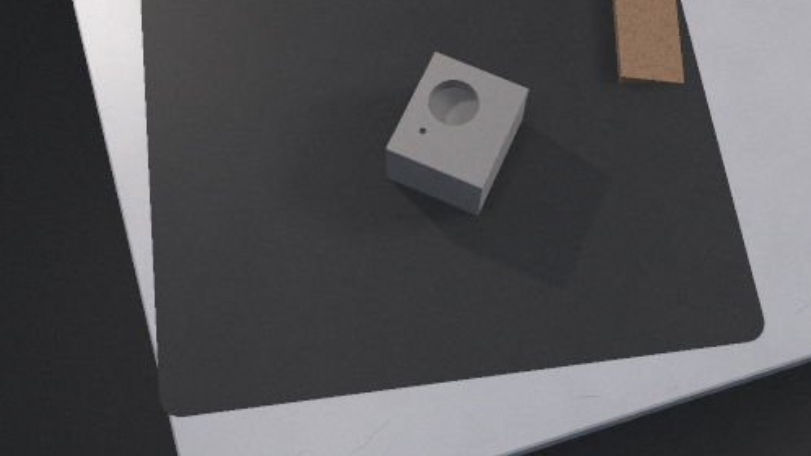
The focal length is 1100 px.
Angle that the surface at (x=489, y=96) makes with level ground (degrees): 0
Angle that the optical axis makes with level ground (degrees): 70
